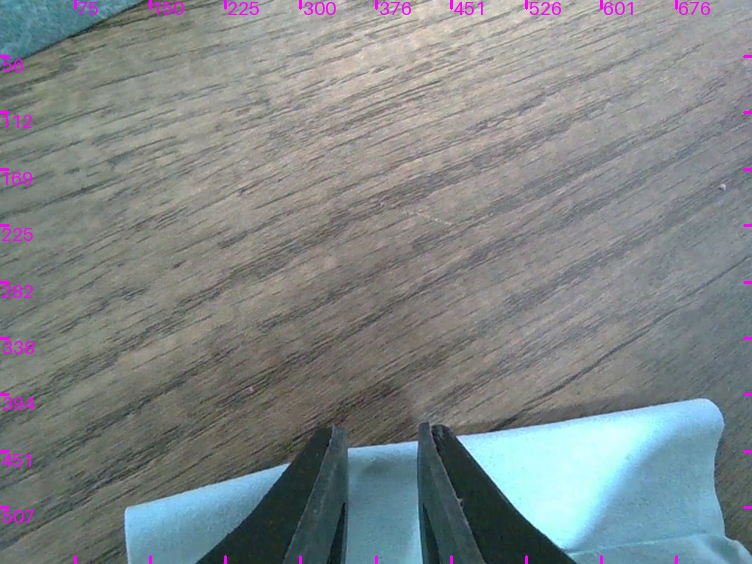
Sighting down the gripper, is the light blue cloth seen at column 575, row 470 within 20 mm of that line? no
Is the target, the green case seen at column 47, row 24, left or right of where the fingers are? left
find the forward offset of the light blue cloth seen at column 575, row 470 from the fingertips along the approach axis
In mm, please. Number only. 9
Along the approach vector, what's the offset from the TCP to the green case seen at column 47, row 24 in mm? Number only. 38
